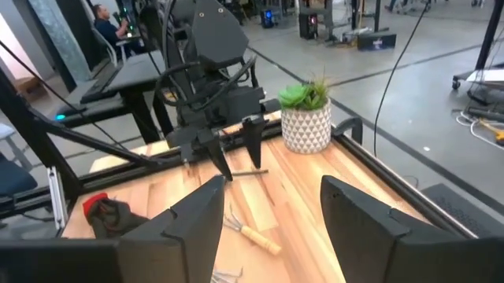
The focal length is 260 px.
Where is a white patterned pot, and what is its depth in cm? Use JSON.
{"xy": [305, 124], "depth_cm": 63.6}
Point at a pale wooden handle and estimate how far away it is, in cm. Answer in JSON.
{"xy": [264, 243], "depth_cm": 46.0}
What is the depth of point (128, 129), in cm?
300.1
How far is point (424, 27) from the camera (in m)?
4.555
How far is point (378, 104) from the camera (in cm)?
258.3
